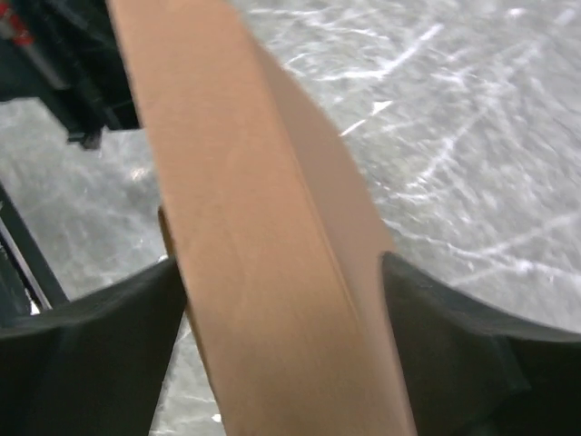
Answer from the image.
- does the cardboard at (279, 233) fall within 66mm of gripper tips
Reply YES or NO.
= YES
